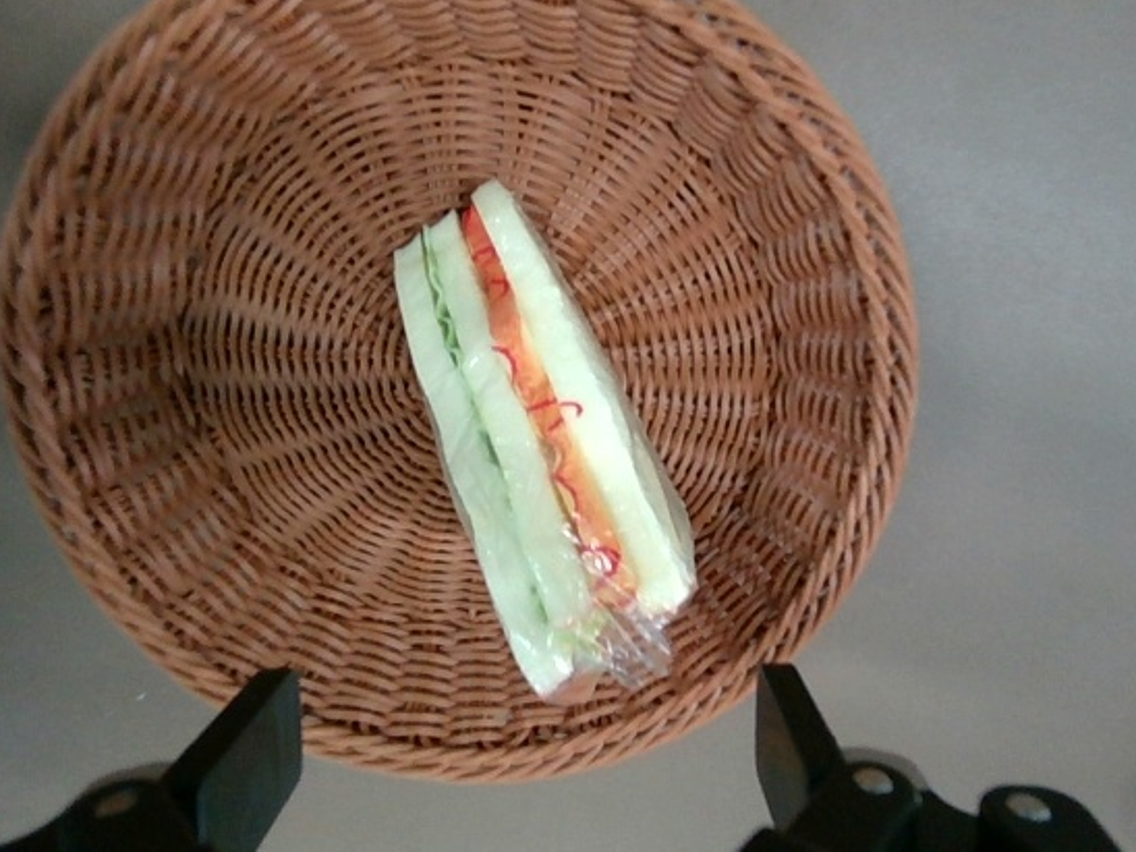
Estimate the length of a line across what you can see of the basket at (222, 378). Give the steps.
True span ≈ 28.8 cm
Edge pixels: (22, 458), (895, 225)
Span in the image = sqrt((895 - 22)^2 + (458 - 225)^2) = 904 px
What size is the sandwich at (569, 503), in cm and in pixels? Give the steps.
True span ≈ 15.4 cm
Edge pixels: (464, 211), (635, 685)
Span in the image = sqrt((635 - 464)^2 + (685 - 211)^2) = 504 px
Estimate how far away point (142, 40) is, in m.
0.228
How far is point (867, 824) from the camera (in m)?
0.095
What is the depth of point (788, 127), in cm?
23.9
